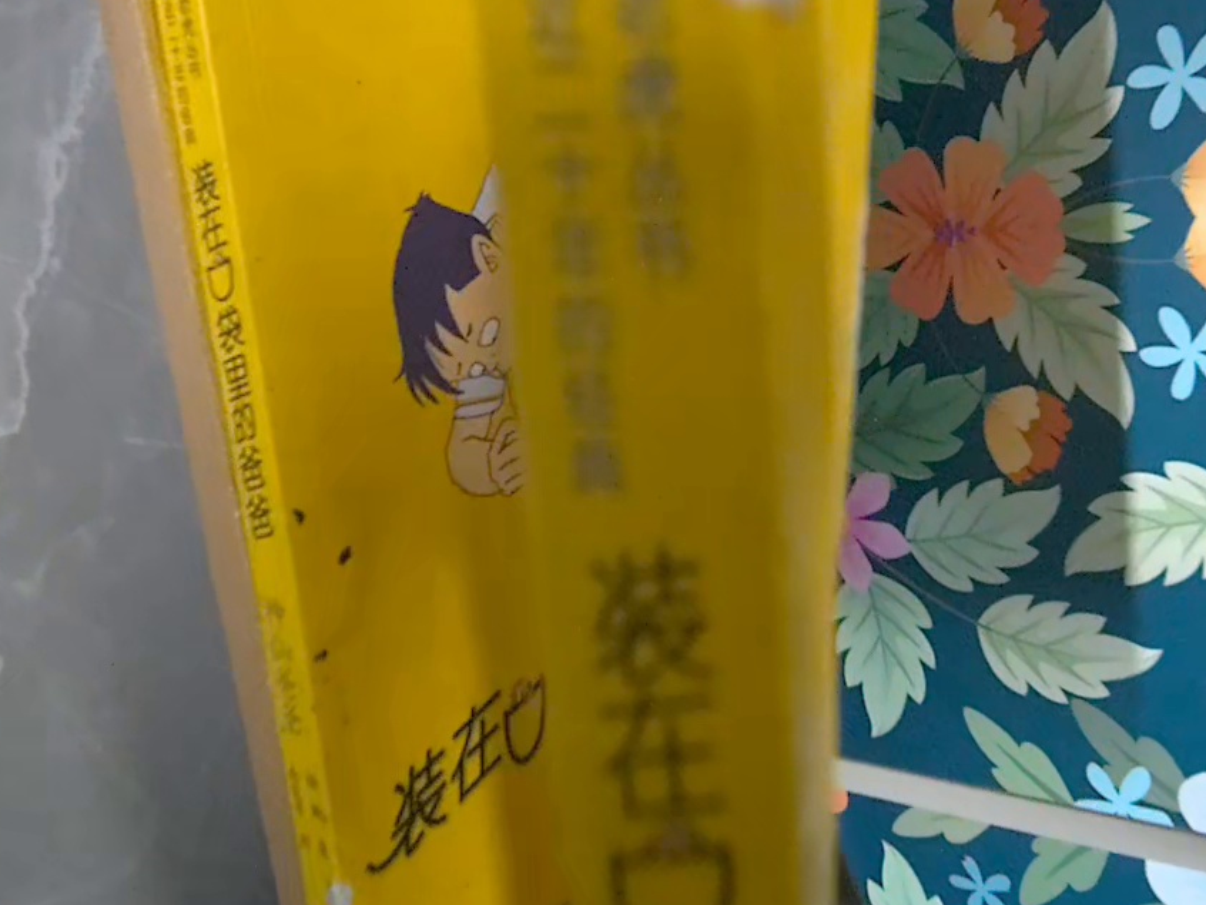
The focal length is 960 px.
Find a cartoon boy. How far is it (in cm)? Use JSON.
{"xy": [455, 301], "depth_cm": 18.9}
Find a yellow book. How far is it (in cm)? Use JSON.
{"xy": [321, 76], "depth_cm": 16.3}
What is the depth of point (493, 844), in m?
0.195
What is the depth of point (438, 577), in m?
0.184
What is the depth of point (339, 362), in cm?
16.6
